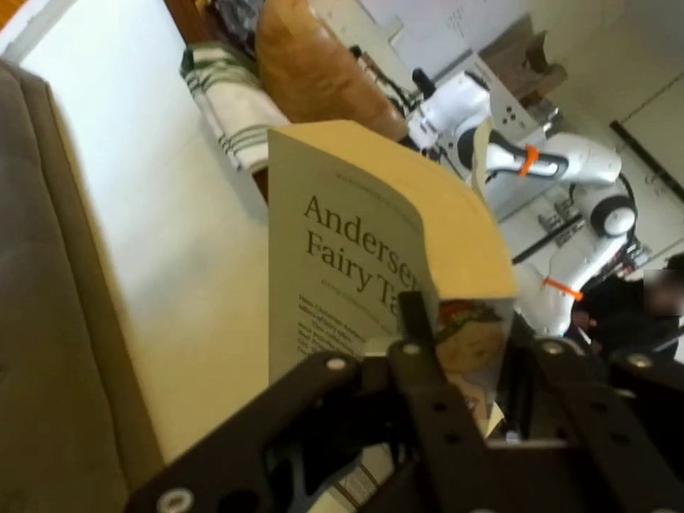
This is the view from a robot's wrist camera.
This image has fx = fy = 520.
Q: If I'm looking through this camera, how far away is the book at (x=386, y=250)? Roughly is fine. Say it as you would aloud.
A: Seventeen centimetres.
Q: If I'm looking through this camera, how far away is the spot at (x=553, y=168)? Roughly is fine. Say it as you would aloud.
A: One hundred nine centimetres.
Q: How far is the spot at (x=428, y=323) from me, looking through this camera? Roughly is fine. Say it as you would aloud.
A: Fourteen centimetres.
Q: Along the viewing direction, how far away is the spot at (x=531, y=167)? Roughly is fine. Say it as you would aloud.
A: One hundred five centimetres.
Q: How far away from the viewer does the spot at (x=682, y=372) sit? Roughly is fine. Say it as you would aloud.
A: Eleven centimetres.
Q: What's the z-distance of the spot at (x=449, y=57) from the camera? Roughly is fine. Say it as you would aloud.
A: Two hundred ninety-four centimetres.
